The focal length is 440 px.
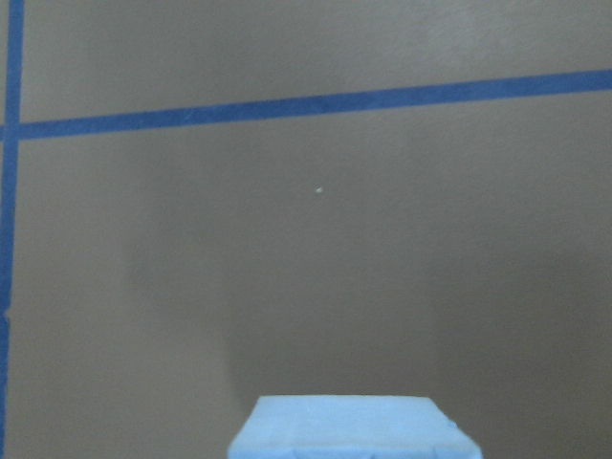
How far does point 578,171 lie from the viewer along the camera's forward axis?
0.21 meters

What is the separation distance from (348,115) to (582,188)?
0.388ft

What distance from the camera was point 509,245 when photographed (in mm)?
212

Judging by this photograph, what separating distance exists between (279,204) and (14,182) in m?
0.16

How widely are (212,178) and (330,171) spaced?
0.06m

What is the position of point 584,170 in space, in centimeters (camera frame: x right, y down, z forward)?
(13.3, -2.7, 21.0)

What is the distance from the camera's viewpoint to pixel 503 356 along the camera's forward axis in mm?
208

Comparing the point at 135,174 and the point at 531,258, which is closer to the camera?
the point at 531,258

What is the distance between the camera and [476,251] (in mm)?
213

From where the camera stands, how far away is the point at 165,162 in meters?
0.24

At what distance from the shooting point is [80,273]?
9.61 inches

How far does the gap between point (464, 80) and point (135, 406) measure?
0.786 ft

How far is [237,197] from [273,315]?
64 millimetres

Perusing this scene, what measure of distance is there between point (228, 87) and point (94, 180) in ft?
0.30

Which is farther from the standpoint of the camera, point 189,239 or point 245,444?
point 189,239

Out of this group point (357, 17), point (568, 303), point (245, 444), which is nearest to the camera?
point (245, 444)

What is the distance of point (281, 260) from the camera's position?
0.23 m

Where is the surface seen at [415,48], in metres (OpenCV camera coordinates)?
(0.056, -0.093, 0.227)

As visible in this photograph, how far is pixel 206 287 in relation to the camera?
23.3 centimetres

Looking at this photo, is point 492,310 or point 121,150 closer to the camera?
point 492,310

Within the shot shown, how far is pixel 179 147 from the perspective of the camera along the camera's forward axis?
242 millimetres

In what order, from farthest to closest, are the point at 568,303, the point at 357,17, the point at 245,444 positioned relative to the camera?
the point at 357,17
the point at 568,303
the point at 245,444

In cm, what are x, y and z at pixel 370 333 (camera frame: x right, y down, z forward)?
(3.2, 5.2, 21.8)
